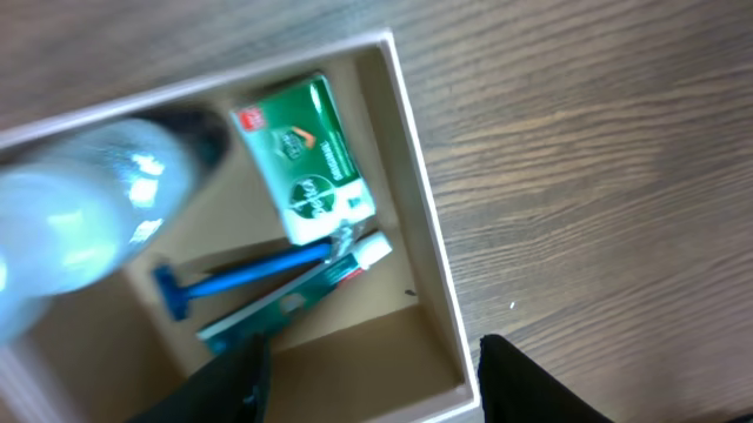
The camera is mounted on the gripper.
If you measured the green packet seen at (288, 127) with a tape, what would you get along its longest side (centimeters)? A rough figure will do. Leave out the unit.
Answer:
9
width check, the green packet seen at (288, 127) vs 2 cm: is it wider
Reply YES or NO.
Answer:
YES
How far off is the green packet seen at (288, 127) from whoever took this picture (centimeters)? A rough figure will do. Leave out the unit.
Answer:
21
